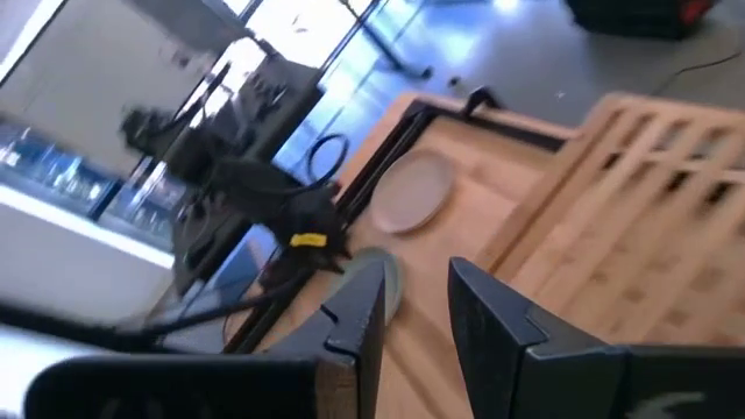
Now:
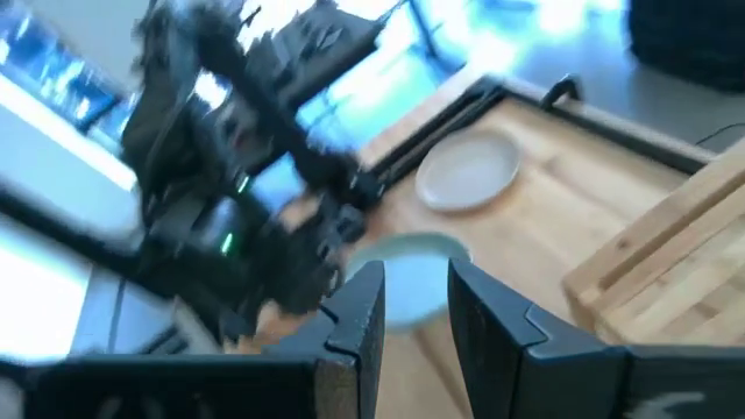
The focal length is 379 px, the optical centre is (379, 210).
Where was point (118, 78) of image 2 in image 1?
[114, 161]
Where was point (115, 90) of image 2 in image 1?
[114, 172]
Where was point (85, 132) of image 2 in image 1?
[98, 220]
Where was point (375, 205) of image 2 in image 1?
[341, 240]
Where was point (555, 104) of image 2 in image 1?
[472, 115]
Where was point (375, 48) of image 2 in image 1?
[322, 93]
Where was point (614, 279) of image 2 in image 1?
hidden
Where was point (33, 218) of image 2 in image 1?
[50, 323]
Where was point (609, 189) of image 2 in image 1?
[524, 184]
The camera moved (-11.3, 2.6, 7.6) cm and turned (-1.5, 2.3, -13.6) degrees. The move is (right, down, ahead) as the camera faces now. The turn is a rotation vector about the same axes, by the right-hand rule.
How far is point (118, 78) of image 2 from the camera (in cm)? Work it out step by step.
Match in image 1: (114, 161)
Lens distortion: small
With the camera's turn undone = (114, 161) rotated by (1.5, -2.3, 13.6) degrees = (110, 84)
Parallax in x = 110 - 118 = -8 px, too small to triangulate
Estimated depth ≈ 286.7 cm
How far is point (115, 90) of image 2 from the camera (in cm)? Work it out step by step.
Match in image 1: (114, 172)
Lens distortion: small
With the camera's turn undone = (114, 172) rotated by (1.5, -2.3, 13.6) degrees = (108, 96)
Parallax in x = 108 - 115 = -7 px, too small to triangulate
Estimated depth ≈ 299.1 cm
